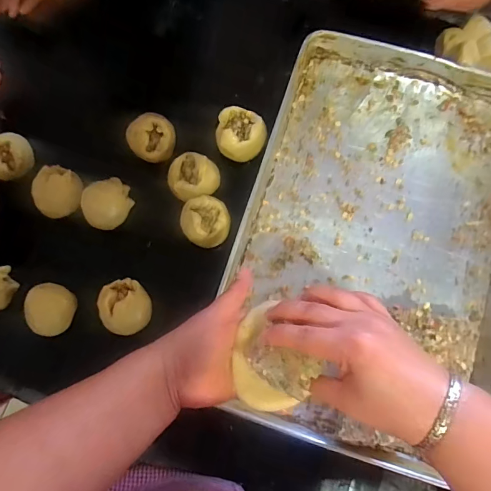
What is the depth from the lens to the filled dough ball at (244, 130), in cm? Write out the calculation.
Edges: (238, 106), (238, 162)
Physical span parallel to the image plane ≈ 9.0 cm
Apparent span = 162 - 106 = 56 px
Focal length ≈ 380 px
Depth = focal length * physical span / apparent span = 380 * 9.0 / 56 = 61.1 cm
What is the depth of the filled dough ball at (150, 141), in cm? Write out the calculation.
Edges: (125, 137), (176, 137)
Physical span parallel to the image plane ≈ 8.0 cm
Apparent span = 176 - 125 = 51 px
Depth = focal length * physical span / apparent span = 380 * 8.0 / 51 = 59.6 cm
